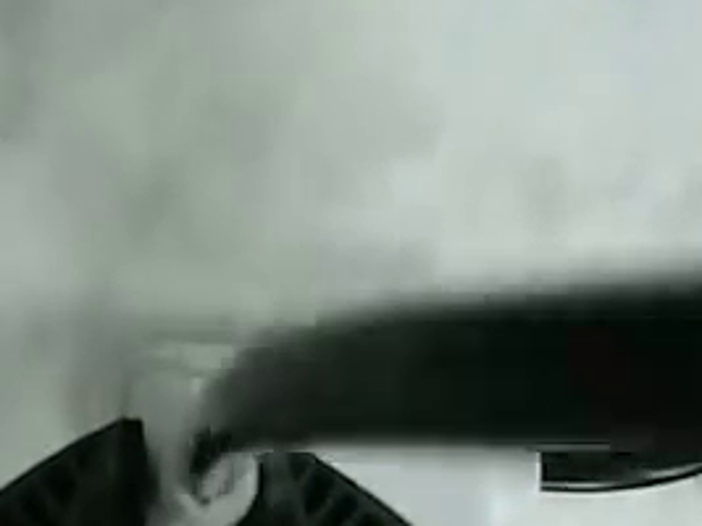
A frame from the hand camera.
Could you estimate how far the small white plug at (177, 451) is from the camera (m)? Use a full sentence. Measured from the camera, the small white plug at (177, 451) is 0.135 m away.
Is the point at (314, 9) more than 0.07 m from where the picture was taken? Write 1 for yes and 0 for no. 1
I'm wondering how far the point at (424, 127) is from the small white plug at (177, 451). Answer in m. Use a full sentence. Measured point to point, the small white plug at (177, 451) and the point at (424, 127) are 0.054 m apart.
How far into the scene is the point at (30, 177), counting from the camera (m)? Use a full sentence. Relative to the camera, the point at (30, 177) sits at a depth of 0.153 m.
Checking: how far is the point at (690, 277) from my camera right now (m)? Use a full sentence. The distance between the camera and the point at (690, 277) comes out to 0.162 m.
